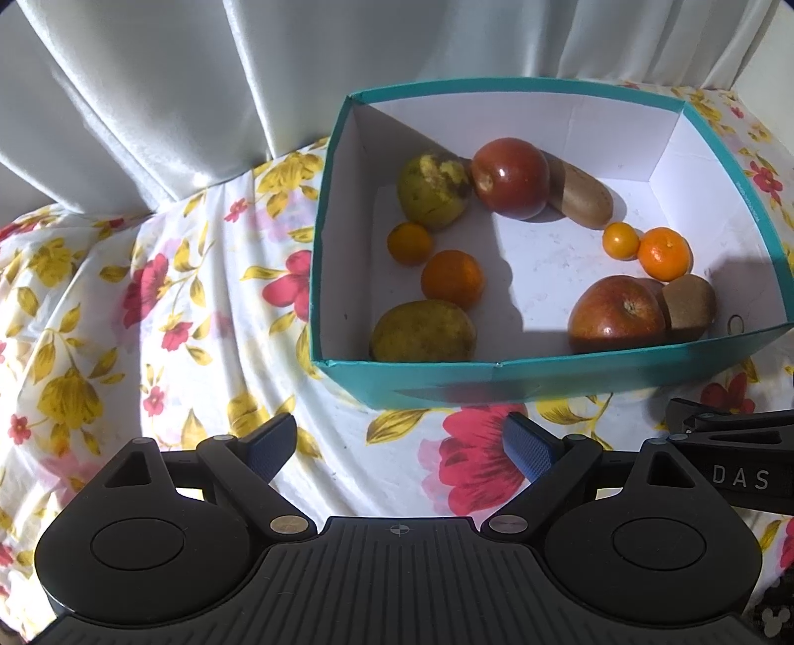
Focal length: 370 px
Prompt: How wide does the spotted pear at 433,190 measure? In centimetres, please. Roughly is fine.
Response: Roughly 5 centimetres.

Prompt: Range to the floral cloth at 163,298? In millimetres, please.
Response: 320 millimetres.

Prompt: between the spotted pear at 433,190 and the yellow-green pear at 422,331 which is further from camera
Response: The spotted pear sits farther back.

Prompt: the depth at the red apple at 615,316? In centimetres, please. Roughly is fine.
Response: Somewhere near 19 centimetres.

